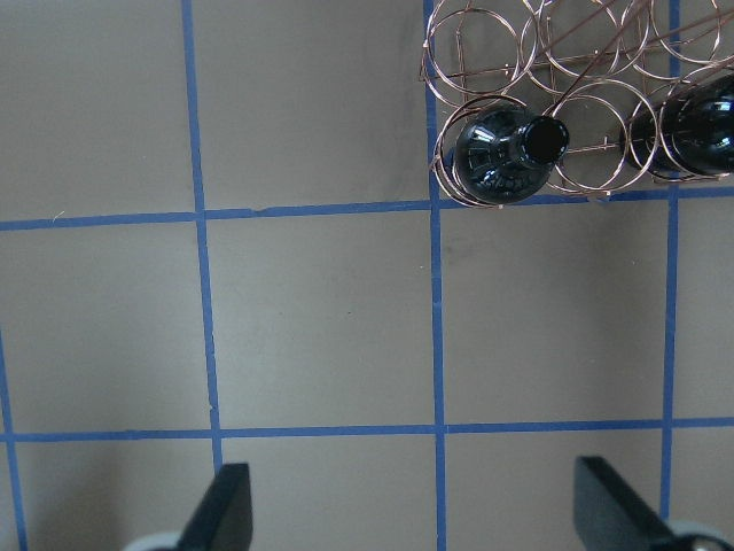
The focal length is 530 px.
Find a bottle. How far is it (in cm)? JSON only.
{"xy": [493, 154], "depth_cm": 36.4}
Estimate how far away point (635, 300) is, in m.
0.544
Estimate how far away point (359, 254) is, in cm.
55.3
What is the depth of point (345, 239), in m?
0.552
